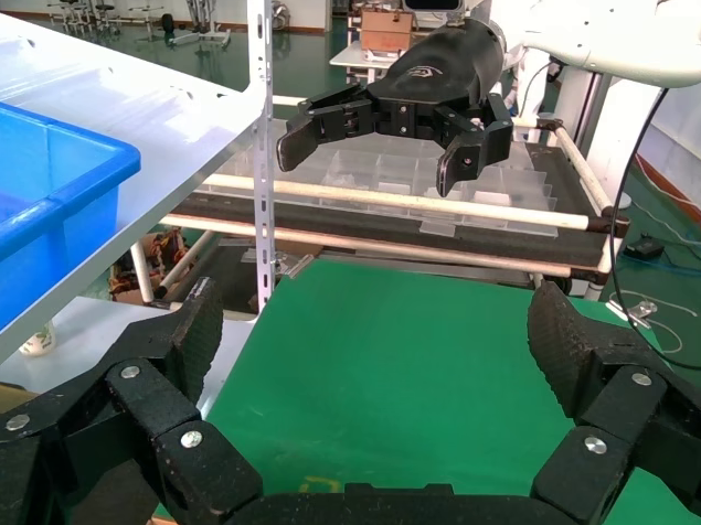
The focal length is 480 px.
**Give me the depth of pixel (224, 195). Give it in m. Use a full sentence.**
In camera coordinates, pixel (224, 195) has a depth of 1.117 meters.

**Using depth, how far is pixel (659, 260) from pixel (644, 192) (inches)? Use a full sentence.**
Pixel (659, 260) and pixel (644, 192) are 37.7 inches apart.

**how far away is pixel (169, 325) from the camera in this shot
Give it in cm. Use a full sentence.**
Pixel (169, 325) sits 12.8 centimeters from the camera.

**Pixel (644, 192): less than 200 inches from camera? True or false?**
True.

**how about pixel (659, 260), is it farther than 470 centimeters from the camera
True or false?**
False.

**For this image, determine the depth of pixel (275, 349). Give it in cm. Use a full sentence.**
Looking through the camera, pixel (275, 349) is about 66.3 centimeters away.

